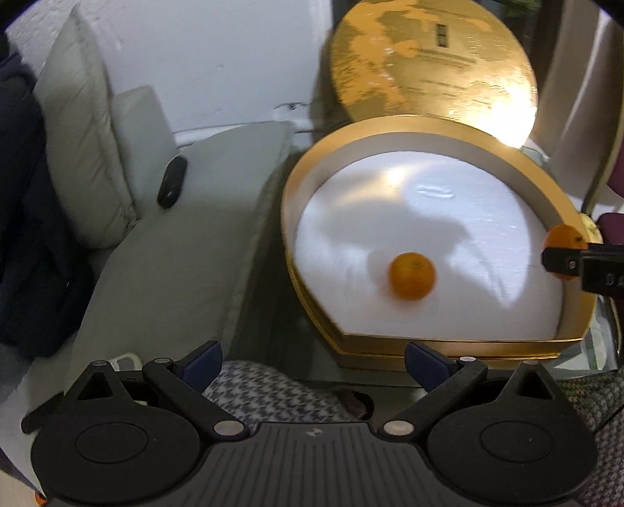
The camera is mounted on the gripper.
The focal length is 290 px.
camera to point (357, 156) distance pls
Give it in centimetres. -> 38.8 cm
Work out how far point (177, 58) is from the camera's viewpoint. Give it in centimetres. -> 39.2 cm
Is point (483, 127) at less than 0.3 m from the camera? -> No
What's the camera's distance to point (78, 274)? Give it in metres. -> 0.387 m
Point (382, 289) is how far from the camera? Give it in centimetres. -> 29.2 cm
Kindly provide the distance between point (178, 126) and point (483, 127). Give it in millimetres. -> 611 mm
